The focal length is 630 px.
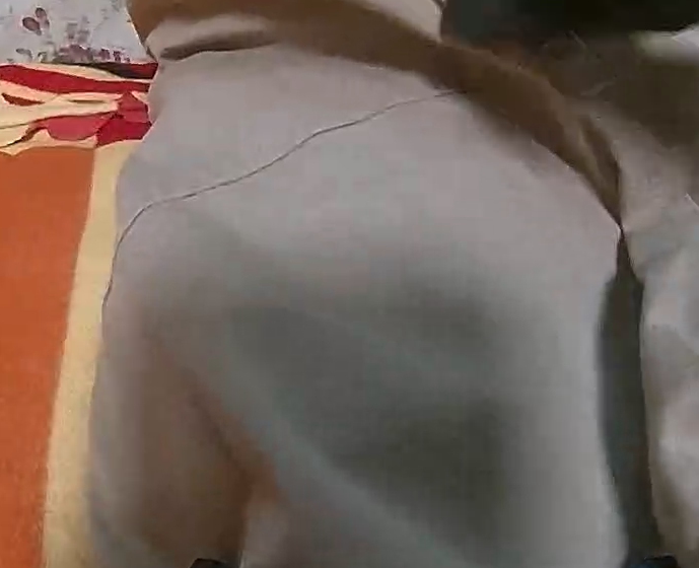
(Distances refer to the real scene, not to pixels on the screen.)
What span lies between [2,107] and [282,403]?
0.256m

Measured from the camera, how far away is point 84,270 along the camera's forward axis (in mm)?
194

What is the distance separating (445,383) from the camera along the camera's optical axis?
10.0 cm

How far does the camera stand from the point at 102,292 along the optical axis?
18.7cm

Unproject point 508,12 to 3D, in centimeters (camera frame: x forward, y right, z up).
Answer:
(10.6, 2.7, 5.1)

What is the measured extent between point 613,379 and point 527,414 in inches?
0.65

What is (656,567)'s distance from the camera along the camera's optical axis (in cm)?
7.9

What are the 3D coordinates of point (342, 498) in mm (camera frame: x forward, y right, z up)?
(94, -2, -33)

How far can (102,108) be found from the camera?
273 mm

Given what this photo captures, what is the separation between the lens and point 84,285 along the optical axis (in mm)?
188

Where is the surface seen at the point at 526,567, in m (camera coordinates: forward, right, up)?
(0.087, 0.027, -0.043)

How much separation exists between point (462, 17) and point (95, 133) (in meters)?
0.200

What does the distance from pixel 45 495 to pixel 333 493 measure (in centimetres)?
8.7

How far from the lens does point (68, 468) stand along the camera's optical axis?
0.143 meters

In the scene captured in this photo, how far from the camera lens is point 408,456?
9.7 cm

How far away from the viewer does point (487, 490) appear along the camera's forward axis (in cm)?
9.4
